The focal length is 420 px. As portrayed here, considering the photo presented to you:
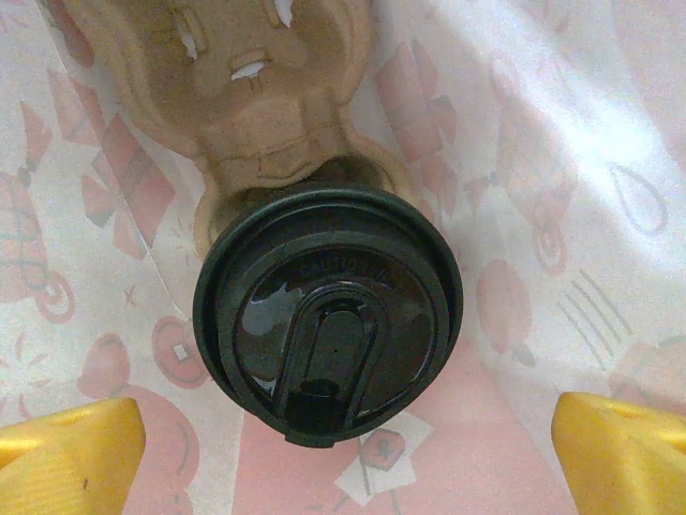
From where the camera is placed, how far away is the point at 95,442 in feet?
0.254

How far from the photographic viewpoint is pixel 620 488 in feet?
0.240

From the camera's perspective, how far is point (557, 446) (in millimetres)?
94

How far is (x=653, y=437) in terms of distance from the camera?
0.227ft

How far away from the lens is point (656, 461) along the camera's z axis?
0.065 meters

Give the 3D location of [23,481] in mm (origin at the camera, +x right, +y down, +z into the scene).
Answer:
(-48, 33, 62)

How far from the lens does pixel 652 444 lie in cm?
6.7

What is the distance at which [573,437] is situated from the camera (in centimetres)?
8.7

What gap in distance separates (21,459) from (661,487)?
0.100 meters

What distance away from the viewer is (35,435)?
0.237 feet

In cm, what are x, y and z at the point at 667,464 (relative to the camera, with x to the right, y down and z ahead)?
(4.9, 3.1, 6.3)

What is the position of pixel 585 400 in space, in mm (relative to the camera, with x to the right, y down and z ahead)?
(49, 29, 84)

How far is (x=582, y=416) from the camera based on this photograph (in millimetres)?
84
